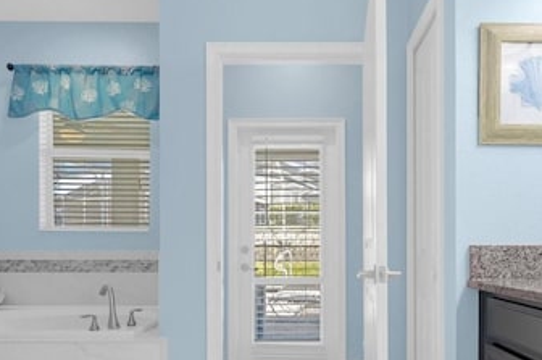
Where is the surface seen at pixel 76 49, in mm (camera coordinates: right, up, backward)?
(-1515, 1002, -4380)

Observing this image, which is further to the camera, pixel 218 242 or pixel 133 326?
pixel 133 326

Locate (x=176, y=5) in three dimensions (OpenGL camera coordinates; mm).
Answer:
(-491, 905, -2946)

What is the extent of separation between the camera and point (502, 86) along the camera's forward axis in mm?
1870

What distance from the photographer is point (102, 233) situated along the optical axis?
4197 mm

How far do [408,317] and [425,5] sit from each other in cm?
147

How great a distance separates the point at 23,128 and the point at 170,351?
8.24ft

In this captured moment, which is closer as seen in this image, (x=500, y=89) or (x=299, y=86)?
(x=500, y=89)

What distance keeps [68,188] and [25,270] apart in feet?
2.37

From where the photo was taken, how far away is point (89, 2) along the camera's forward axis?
407 centimetres

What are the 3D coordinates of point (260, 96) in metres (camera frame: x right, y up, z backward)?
(-0.07, 0.63, -4.18)

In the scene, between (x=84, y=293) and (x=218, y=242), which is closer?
(x=218, y=242)

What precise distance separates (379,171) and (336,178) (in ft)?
8.02

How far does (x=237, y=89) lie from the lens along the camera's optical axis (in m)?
4.19

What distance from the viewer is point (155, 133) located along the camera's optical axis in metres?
4.29

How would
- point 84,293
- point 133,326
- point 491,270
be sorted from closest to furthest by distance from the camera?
point 491,270
point 133,326
point 84,293

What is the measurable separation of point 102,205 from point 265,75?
1654mm

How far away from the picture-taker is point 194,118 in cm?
288

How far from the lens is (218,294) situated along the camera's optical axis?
280cm

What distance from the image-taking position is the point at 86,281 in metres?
4.11

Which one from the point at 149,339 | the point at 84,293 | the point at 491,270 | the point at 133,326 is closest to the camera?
the point at 491,270

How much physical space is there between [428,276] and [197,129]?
1.42 meters

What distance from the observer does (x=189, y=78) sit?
2.91 metres
